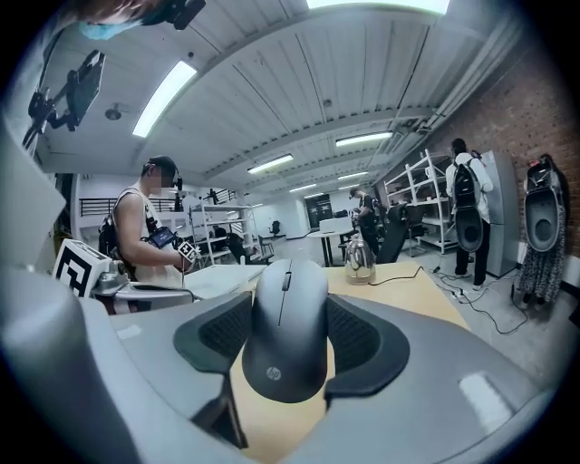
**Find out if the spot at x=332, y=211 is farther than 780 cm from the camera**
Nope

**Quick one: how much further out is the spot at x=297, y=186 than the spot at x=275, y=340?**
496 cm

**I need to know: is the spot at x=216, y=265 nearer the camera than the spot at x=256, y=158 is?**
Yep

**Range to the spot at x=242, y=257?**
58 cm

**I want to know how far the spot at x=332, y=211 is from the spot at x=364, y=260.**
458 cm

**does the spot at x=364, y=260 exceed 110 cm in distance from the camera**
Nope

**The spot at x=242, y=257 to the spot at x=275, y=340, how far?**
55 cm

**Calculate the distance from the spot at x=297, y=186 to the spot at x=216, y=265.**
428 cm

